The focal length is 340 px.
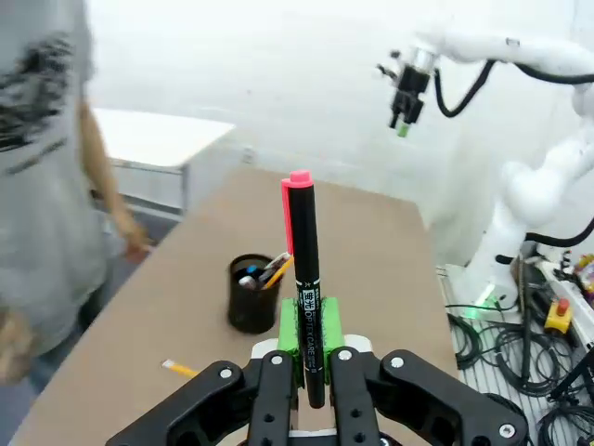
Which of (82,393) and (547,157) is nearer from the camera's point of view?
(82,393)

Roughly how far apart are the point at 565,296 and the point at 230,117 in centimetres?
188.4

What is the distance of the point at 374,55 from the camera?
158.7 cm

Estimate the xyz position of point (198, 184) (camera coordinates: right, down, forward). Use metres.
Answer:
(-0.665, -0.290, 2.211)

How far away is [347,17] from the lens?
1516 millimetres

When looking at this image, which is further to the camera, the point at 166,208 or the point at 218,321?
the point at 166,208

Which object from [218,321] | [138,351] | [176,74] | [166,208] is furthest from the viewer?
[166,208]

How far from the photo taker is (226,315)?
20.82 inches

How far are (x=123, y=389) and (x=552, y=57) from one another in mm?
986

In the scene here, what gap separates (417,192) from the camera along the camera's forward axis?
1.921 m

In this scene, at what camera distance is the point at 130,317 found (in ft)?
1.586

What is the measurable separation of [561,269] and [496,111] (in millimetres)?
1045

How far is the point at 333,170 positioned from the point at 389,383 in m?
1.918

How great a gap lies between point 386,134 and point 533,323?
4.252ft

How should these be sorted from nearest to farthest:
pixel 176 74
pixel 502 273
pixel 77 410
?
pixel 77 410 → pixel 502 273 → pixel 176 74

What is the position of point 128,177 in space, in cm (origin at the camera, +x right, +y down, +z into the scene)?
(-127.3, -37.4, 232.7)

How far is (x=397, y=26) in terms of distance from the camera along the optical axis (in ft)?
4.871

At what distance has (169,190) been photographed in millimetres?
2307

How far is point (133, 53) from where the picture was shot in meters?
1.813

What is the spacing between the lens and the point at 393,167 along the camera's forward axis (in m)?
1.875

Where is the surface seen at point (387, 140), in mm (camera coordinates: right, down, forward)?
(514, -485, 1804)

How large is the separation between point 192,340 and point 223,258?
0.207 m

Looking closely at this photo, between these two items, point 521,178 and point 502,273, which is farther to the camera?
point 502,273
